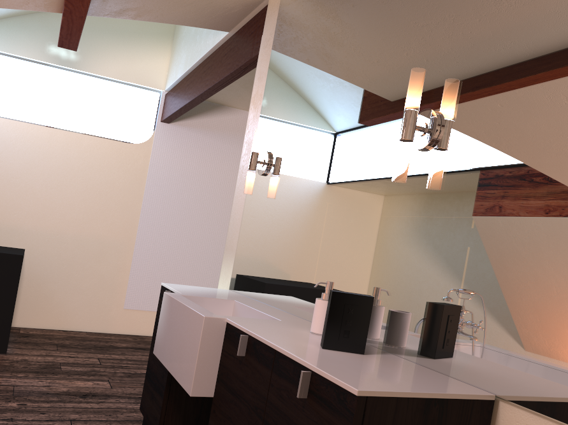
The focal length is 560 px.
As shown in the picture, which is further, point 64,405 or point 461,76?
point 64,405

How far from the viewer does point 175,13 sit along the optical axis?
3.25 metres

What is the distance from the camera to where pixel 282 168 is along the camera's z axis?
2.61m

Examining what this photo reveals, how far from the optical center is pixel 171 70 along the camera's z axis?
18.7ft

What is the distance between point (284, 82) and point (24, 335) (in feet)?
11.8

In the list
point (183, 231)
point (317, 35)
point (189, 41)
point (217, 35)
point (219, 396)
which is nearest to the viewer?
point (219, 396)

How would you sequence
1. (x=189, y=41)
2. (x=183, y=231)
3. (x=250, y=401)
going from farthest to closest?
(x=183, y=231) > (x=189, y=41) > (x=250, y=401)

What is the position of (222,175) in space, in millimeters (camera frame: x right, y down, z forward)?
(-662, -390, 6064)

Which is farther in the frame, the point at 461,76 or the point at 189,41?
the point at 189,41

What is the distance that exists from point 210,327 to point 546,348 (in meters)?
1.04

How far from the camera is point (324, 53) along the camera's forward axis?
96.9 inches

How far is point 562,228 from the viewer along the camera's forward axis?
1.19m

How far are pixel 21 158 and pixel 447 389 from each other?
4.99 m

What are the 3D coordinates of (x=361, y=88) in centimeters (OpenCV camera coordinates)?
(28, -45, 210)

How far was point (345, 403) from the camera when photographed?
1.15m

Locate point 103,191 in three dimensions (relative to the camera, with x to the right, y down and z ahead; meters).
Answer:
(-1.78, -0.21, 5.57)

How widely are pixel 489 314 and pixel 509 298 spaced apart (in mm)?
67

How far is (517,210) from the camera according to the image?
1.31 metres

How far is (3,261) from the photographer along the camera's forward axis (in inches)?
165

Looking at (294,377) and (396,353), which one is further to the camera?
(396,353)

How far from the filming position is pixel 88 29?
219 inches

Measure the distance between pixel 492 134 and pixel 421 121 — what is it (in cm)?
29

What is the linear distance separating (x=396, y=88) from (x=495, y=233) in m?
0.71
